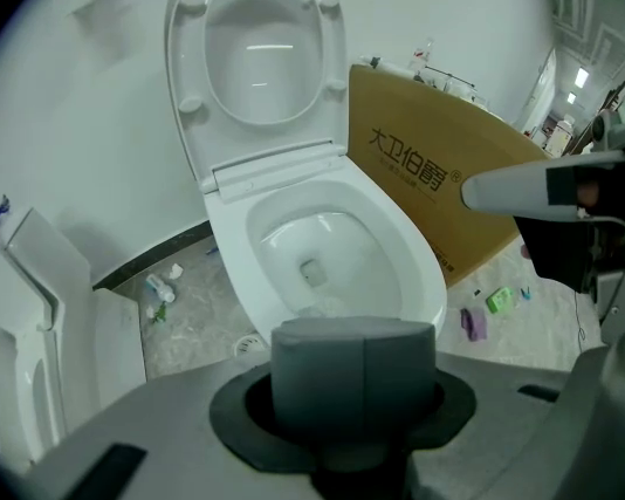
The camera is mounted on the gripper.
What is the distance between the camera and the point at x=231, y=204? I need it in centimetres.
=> 35.8 centimetres
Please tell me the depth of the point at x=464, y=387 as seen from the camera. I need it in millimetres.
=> 41 millimetres
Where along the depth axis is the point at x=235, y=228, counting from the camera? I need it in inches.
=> 12.7 inches
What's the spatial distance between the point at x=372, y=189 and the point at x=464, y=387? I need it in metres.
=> 0.409 metres
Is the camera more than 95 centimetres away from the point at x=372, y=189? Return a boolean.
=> False
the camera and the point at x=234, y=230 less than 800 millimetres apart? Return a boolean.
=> True
